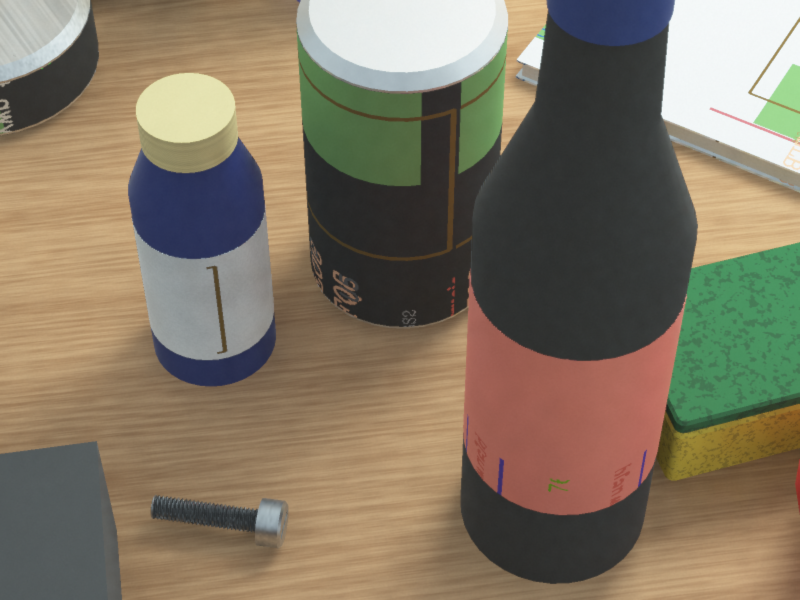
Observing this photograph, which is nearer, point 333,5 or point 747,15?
point 333,5

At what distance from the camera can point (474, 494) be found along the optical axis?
56.2 centimetres

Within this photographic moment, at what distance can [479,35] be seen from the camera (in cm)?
55.5

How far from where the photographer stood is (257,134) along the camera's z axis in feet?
2.294

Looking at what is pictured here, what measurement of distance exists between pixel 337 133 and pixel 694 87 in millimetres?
191

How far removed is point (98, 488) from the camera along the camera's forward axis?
536 mm

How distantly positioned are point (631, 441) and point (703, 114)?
0.210m

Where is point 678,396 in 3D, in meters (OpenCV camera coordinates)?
(0.089, 0.031, 0.577)

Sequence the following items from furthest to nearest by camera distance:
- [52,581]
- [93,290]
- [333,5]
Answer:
[93,290], [333,5], [52,581]

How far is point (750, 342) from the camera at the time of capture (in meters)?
0.591

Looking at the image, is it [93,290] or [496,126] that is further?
[93,290]

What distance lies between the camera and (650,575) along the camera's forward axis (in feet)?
1.884

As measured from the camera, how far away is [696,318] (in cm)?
59.8

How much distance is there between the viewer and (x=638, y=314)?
1.552 feet

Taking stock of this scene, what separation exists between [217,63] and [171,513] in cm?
21.9

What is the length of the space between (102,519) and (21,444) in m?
0.088

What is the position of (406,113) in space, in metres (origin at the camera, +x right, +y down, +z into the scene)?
(0.002, -0.057, 0.552)
